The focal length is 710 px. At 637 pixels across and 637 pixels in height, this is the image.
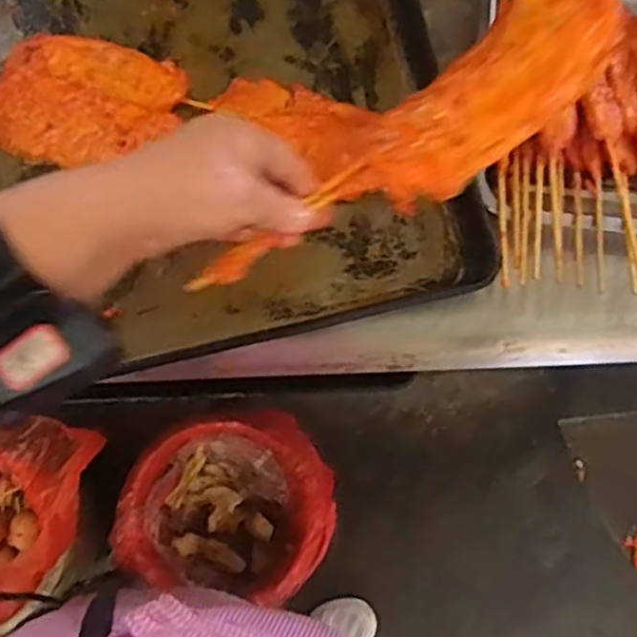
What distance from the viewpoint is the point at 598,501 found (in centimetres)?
37.0

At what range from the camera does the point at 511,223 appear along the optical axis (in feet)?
1.781

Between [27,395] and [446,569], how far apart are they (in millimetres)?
1079

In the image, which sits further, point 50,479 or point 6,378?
point 50,479

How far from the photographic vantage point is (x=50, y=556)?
36.55 inches

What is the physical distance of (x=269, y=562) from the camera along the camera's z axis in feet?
3.464

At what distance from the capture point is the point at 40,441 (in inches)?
39.98

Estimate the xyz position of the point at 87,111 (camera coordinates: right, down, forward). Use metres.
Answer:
(-0.196, -0.177, 0.599)

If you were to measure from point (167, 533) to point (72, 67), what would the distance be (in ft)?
2.248

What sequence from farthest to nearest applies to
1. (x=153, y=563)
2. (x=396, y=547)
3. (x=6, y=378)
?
(x=396, y=547), (x=153, y=563), (x=6, y=378)

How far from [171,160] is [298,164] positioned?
78 mm

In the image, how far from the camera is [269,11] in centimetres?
63.4

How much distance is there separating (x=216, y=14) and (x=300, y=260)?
0.815 feet

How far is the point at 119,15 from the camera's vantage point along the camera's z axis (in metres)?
0.638

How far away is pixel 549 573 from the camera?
123.7cm

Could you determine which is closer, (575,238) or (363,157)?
(363,157)

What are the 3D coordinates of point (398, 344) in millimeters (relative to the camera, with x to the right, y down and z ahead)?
(65, 21, 579)

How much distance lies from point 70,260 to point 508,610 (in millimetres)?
1128

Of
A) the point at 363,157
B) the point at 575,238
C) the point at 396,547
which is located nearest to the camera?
the point at 363,157

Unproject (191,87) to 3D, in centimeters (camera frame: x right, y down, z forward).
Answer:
(-11.1, -20.2, 61.6)

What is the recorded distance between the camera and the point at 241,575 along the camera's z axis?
104.9 centimetres

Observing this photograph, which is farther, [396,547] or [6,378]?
[396,547]

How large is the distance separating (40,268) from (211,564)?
82.3 centimetres
